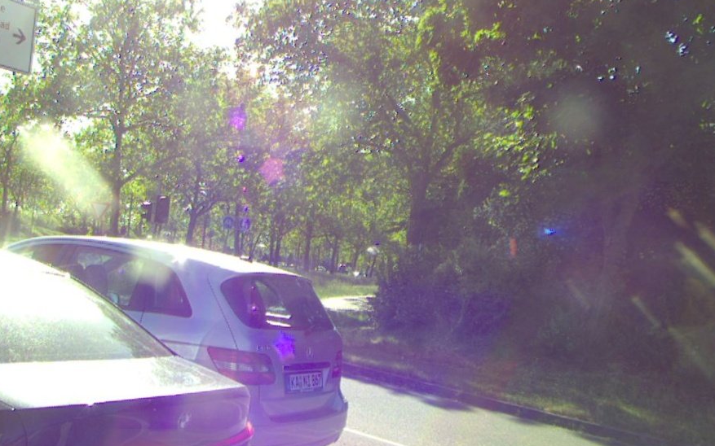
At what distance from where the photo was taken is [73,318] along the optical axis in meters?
3.12

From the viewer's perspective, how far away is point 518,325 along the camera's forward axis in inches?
635

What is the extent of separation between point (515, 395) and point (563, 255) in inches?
239

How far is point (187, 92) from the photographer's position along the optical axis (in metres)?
33.9

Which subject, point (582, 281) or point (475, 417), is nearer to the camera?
point (475, 417)

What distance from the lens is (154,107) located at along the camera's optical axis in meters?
33.4

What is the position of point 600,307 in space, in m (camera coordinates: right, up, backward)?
(4.10, -1.41, -14.47)

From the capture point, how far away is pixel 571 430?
36.2 feet

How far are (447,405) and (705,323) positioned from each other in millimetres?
4854

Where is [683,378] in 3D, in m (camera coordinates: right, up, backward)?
(4.88, -2.30, -12.88)

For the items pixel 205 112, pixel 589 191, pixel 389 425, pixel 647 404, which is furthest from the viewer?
pixel 205 112

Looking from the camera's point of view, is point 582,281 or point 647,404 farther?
point 582,281

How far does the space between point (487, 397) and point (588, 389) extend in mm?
1988

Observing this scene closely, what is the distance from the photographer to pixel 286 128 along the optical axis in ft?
98.6

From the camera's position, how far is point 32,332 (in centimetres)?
291

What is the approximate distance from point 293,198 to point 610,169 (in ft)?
70.2

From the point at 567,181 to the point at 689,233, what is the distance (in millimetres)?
5935

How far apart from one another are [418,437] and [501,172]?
6.76 m

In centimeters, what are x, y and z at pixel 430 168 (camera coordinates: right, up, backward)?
(303, 223, -3601)

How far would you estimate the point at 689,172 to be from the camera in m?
12.9

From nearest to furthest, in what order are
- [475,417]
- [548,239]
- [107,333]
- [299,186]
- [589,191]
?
1. [107,333]
2. [475,417]
3. [589,191]
4. [548,239]
5. [299,186]

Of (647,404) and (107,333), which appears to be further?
(647,404)

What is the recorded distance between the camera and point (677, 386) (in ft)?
43.1
